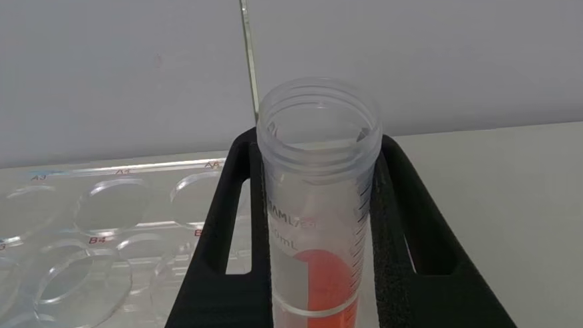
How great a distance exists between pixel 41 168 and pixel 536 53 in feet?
1.168

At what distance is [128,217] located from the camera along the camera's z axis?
26.8 cm

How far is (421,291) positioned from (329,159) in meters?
0.042

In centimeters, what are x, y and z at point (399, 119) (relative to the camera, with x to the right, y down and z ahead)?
(7.7, -3.2, 31.3)

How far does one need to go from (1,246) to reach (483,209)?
0.290 m

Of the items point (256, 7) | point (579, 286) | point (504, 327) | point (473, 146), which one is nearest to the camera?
point (504, 327)

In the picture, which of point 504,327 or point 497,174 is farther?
point 497,174

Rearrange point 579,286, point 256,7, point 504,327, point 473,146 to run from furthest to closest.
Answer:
point 473,146
point 256,7
point 579,286
point 504,327

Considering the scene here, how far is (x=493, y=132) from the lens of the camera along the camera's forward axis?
30.5 cm

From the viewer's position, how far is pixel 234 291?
7.5cm

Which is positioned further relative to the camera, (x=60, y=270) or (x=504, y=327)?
(x=60, y=270)

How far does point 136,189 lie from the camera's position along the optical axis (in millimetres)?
287

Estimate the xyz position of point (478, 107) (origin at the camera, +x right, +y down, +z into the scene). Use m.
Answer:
(0.134, -0.040, 0.311)

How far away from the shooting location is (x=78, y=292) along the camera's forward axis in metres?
0.230

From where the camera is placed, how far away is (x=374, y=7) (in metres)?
0.258

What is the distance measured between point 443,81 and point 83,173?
261 millimetres

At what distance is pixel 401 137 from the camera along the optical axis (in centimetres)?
31.0

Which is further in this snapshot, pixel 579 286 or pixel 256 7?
pixel 256 7

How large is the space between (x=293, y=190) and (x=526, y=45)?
244 mm

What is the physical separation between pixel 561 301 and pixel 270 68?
0.205 meters

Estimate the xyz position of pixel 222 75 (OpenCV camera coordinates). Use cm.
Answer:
(-4.5, -5.8, 27.8)

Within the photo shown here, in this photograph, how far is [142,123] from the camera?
0.297 meters

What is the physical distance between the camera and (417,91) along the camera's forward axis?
0.981 ft
